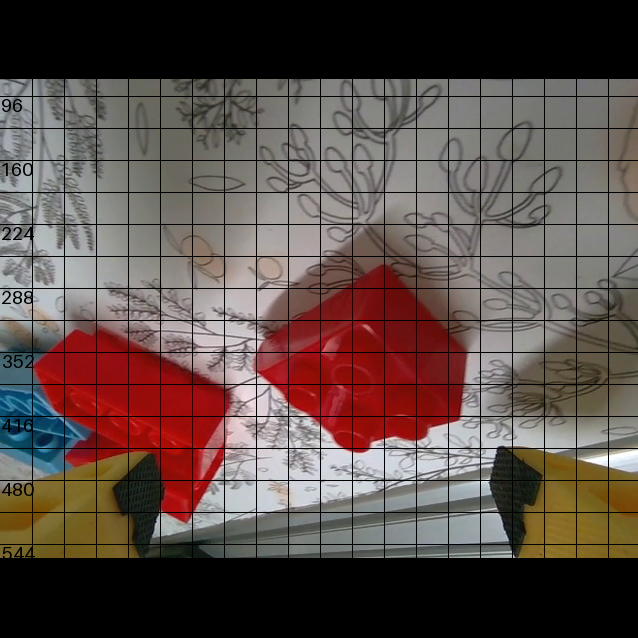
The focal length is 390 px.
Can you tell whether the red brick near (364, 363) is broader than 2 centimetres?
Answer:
yes
